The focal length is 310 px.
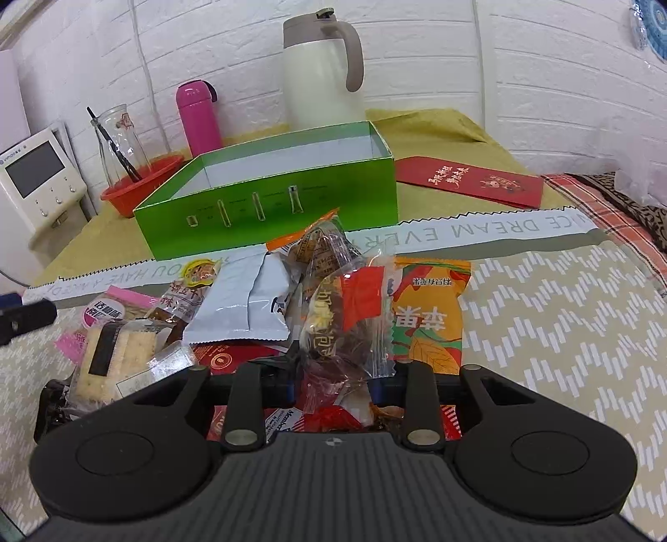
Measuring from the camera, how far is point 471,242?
9.92 inches

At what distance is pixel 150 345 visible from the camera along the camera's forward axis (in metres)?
0.174

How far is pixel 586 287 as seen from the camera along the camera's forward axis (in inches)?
7.20

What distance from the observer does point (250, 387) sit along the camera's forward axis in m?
0.077

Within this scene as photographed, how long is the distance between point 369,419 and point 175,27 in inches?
26.95

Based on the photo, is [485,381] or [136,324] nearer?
[485,381]

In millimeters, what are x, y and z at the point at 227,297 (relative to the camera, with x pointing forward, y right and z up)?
(203, -73, -18)

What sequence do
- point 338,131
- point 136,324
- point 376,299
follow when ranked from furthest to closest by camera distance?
point 338,131 > point 136,324 > point 376,299

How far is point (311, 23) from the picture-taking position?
1.142ft

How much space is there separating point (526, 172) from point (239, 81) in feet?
1.687

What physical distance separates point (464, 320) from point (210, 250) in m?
0.252

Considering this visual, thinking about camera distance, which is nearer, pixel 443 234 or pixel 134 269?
pixel 443 234

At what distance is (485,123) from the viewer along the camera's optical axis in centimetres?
52.1

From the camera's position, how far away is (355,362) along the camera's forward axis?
0.361ft

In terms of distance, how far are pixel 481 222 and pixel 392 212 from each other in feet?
0.291

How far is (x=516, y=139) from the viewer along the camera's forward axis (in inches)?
21.23

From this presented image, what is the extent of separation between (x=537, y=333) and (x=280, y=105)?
1.806 ft

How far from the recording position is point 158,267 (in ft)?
1.007

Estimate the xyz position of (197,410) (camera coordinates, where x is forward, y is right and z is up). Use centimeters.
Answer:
(7.0, -3.6, -3.7)

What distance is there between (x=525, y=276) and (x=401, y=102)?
17.51 inches

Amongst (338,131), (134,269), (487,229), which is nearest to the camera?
(487,229)

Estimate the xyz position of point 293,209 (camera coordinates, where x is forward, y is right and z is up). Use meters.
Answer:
(0.281, -0.038, 0.056)
